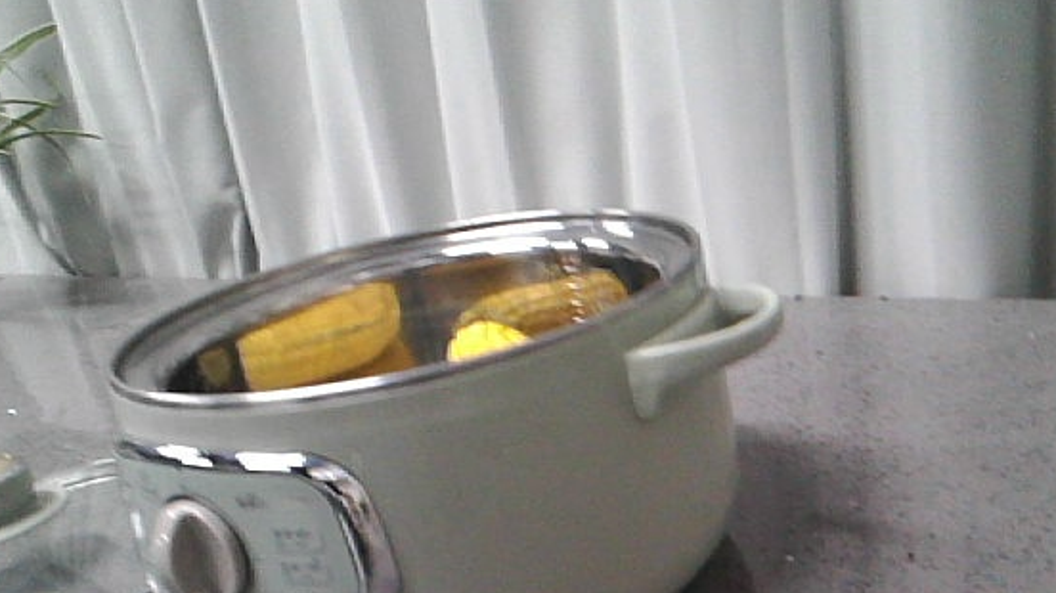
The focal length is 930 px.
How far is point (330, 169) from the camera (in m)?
0.93
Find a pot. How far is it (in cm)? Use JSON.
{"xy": [456, 450], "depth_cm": 29.1}
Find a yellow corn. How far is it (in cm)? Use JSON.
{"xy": [322, 333], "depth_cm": 46.1}
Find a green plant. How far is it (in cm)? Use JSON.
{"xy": [14, 104], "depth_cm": 120.3}
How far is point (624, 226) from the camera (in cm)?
43.5
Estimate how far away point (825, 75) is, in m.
0.65
